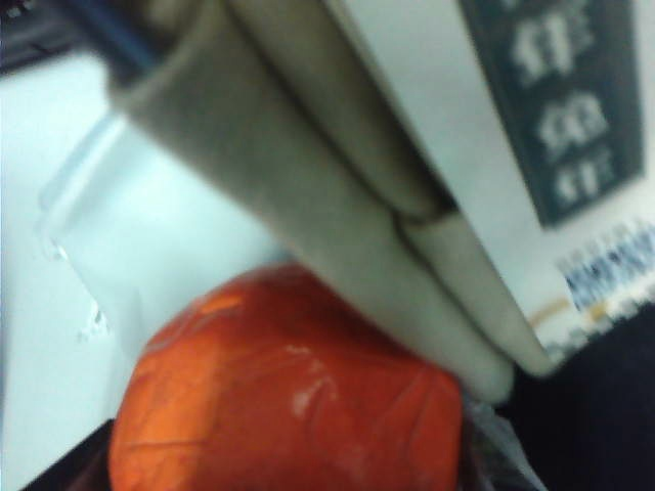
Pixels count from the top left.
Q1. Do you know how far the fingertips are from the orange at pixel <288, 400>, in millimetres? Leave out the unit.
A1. 25

